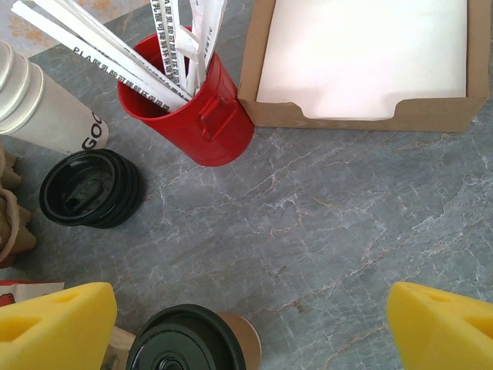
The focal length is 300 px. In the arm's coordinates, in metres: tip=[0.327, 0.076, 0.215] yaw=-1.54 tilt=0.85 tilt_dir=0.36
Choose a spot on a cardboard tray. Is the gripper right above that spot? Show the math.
Cardboard tray: pixel (451, 115)
Going straight down, the gripper lands at: (326, 289)
Gap right in the image ≈ 0.117 m
Gap up in the image ≈ 0.137 m
Image right, in the arm's axes = (cos(yaw), sin(yaw)) = (cos(-1.54), sin(-1.54)) = (0.031, -1.000)
Image up, in the arm's axes = (-sin(yaw), cos(yaw)) = (1.000, 0.031)
Move = gap right × image right + gap up × image up = 0.117 × (0.031, -1.000) + 0.137 × (1.000, 0.031) = (0.141, -0.113) m
New position = tip + move = (0.327, 0.076) + (0.141, -0.113) = (0.468, -0.037) m
Distance to move = √(0.141² + (-0.113)²) = 0.181 m
Lined up (within 0.02 m)? 0.181 ≥ 0.02, so no
